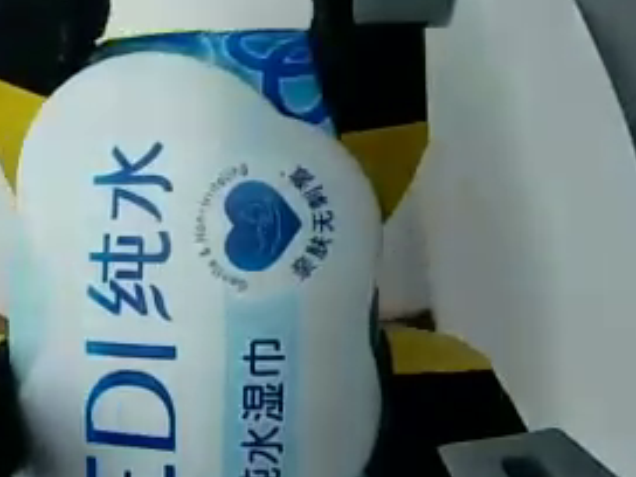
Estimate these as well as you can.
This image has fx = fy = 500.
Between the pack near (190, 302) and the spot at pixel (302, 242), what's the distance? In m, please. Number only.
0.023
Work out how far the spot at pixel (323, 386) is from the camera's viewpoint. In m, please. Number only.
0.088
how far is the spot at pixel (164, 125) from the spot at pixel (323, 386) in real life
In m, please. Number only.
0.058
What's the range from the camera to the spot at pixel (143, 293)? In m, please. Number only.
0.085
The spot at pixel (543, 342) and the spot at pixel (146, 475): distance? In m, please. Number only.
0.273
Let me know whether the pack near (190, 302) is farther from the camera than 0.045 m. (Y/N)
Y
